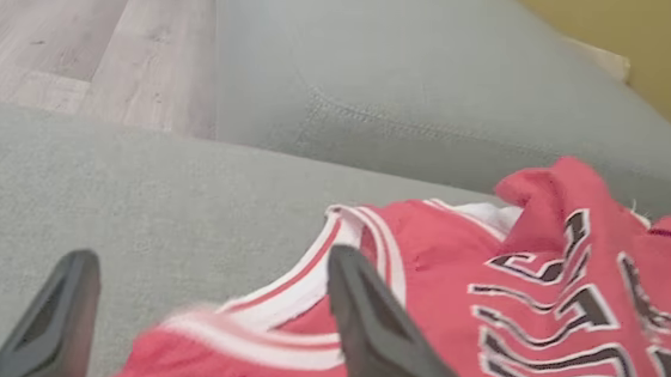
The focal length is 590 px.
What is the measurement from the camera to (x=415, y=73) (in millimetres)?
677

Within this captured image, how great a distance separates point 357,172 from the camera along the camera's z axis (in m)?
0.427

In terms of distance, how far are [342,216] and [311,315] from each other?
0.103 m

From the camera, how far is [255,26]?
2.749 feet

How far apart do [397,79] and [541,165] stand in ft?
0.575

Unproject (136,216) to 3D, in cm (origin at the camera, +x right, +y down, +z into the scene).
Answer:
(-10.2, 1.4, 28.9)

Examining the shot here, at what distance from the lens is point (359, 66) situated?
66.1 centimetres

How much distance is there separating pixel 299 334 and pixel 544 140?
513mm

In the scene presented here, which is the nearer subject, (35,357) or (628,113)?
(35,357)

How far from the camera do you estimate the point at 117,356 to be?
0.693ft

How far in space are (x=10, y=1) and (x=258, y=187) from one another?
1.347 meters

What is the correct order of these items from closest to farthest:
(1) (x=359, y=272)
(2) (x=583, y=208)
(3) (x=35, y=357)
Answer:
(3) (x=35, y=357) < (1) (x=359, y=272) < (2) (x=583, y=208)

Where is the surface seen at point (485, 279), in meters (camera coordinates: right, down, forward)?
(0.070, 0.044, 0.300)

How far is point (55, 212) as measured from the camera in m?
0.270

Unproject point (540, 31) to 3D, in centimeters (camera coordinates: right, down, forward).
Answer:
(31.7, -24.8, 102.2)

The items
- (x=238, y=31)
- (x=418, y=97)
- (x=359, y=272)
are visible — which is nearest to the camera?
(x=359, y=272)

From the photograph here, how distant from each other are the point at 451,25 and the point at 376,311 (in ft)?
2.627

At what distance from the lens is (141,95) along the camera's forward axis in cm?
117.6

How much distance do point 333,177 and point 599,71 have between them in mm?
677

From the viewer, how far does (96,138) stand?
351mm

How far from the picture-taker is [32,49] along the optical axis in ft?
3.922

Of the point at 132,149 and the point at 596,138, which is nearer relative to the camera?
the point at 132,149

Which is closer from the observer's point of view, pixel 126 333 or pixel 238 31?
pixel 126 333
